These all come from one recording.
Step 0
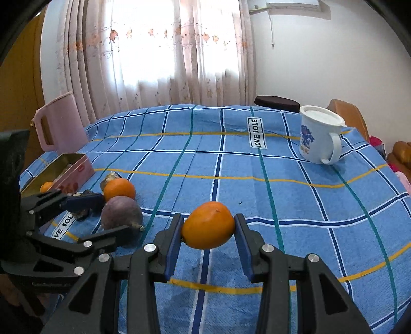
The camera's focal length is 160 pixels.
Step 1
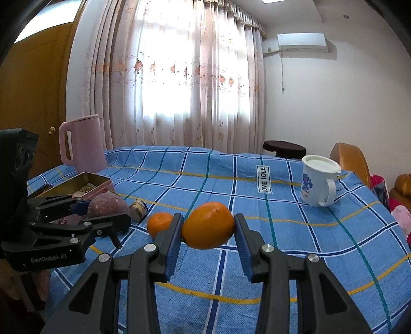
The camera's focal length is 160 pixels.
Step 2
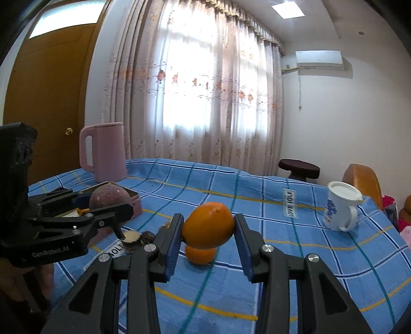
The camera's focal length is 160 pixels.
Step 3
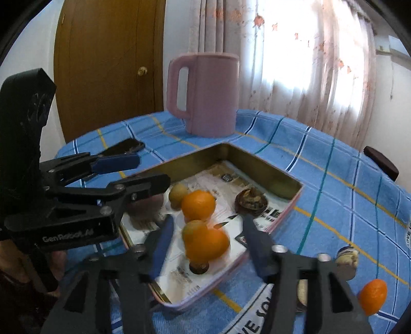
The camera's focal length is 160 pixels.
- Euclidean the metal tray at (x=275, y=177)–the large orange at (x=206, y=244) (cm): 13.9
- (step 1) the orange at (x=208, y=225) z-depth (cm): 10.0
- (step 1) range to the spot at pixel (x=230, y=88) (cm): 170.7
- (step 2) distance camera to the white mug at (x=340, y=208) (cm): 25.0
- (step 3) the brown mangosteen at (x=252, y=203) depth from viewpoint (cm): 17.9
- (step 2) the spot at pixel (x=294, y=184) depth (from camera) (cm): 40.9
